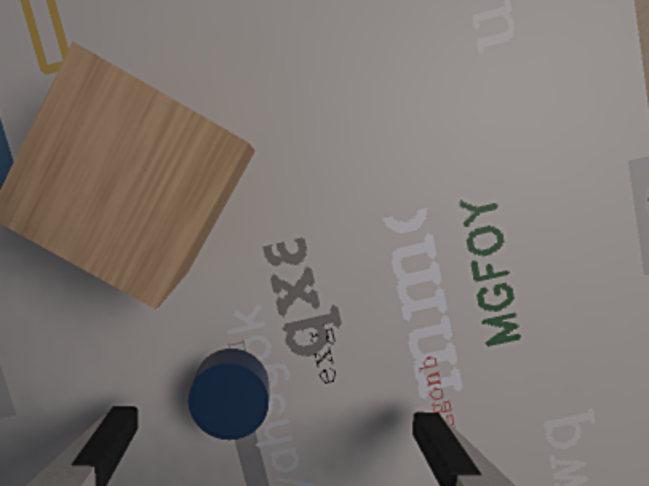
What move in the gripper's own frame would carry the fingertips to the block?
Left 0.035 m; up 0.074 m; back 0.032 m
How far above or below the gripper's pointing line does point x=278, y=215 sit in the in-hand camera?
Up 0.062 m
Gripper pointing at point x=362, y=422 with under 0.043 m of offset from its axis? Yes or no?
Yes
